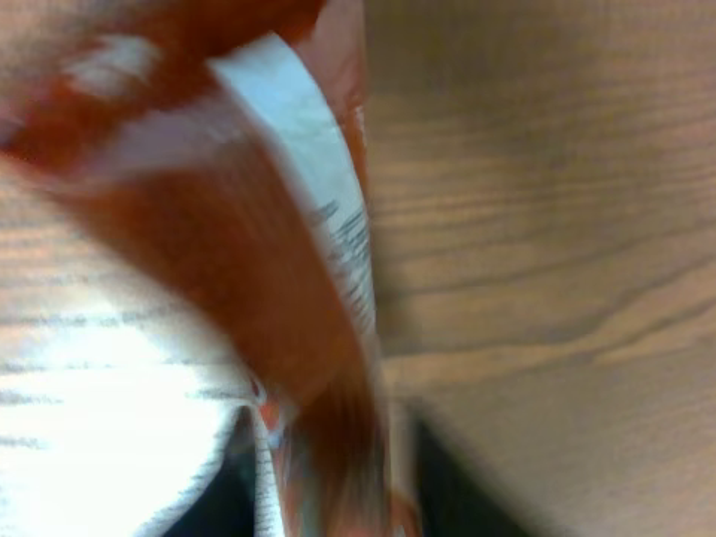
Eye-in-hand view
[request] Would a 5.6 cm advance of the TCP along its approach vector fall short of the wrapper at (182, 133)? (yes/no)
[reply] yes
[request] Is the gripper more to the left than the wrapper at (182, 133) is? (yes/no)
[reply] no
